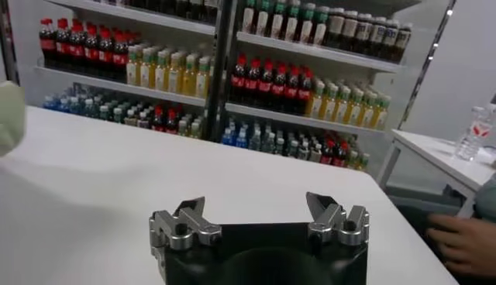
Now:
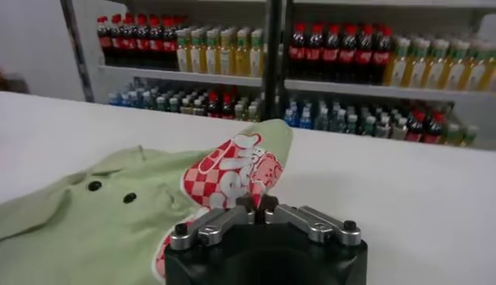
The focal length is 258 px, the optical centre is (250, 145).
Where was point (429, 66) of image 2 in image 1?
[338, 105]
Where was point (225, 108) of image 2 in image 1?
[169, 122]
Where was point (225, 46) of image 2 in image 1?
[174, 66]
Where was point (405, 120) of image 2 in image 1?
[320, 145]
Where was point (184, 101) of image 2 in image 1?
[129, 112]
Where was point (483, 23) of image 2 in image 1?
[376, 78]
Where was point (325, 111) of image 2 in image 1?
[258, 133]
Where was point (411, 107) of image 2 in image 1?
[326, 135]
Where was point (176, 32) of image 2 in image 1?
[127, 47]
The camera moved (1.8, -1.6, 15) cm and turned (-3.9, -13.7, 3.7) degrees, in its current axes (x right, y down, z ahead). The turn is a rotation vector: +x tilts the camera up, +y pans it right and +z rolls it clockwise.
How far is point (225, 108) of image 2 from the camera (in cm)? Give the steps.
In image 1: (169, 122)
Lens distortion: small
Corrected for the turn = (169, 122) rotated by (3.9, 13.7, -3.7) degrees = (231, 109)
Shift in x = 231 - 225 = 6 px, too small to triangulate
Estimated depth ≈ 129.1 cm
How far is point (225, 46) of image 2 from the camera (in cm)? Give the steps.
In image 1: (174, 66)
Lens distortion: small
Corrected for the turn = (174, 66) rotated by (3.9, 13.7, -3.7) degrees = (231, 53)
Shift in y = 53 - 46 = 7 px, too small to triangulate
Estimated depth ≈ 118.9 cm
